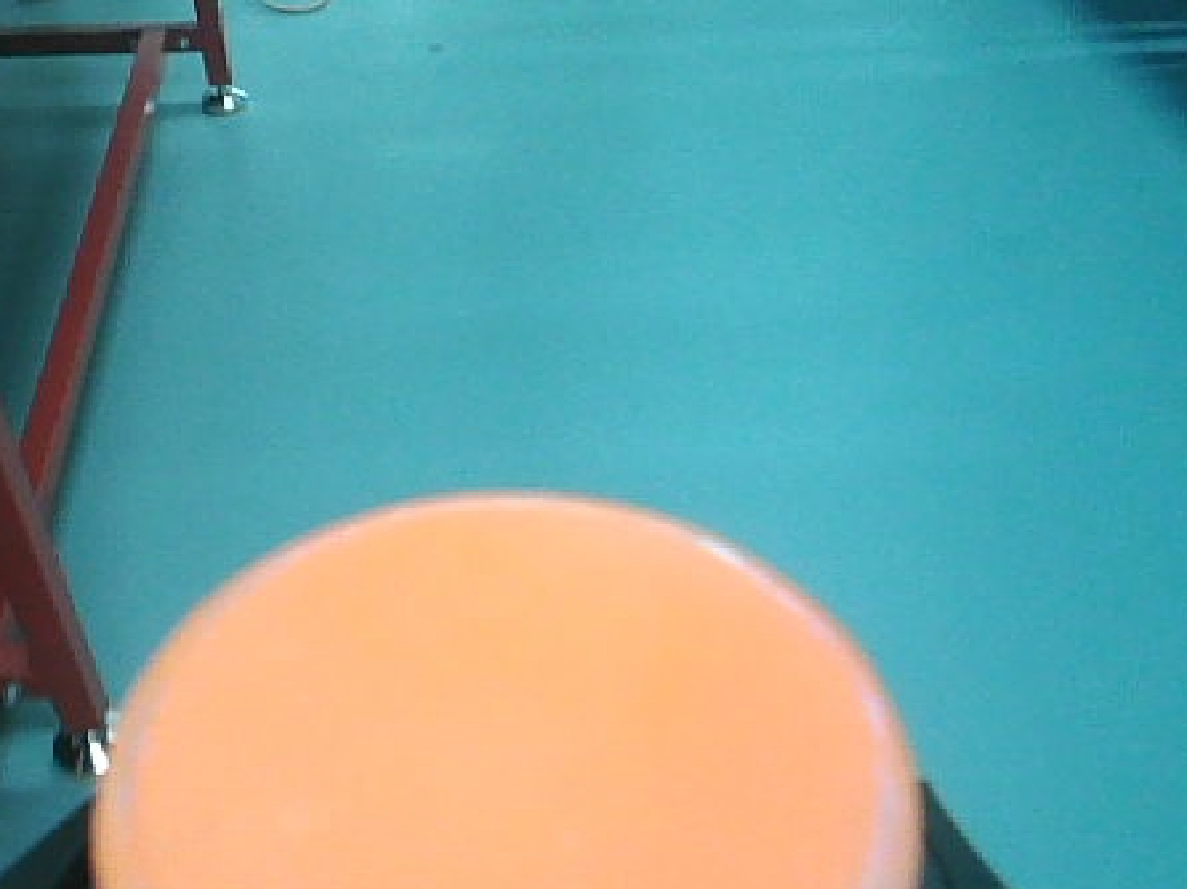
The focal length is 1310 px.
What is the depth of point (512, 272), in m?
1.940
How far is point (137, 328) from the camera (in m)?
1.903
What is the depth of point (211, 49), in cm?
237.0
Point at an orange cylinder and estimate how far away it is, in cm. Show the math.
Location: (509, 823)
Edges: (91, 843), (919, 843)
Apparent size = 919 - 91 = 828 px
Real size ≈ 5.1 cm
Distance = focal length * real size / apparent size = 1310 * 5.1 / 828 = 8.1 cm
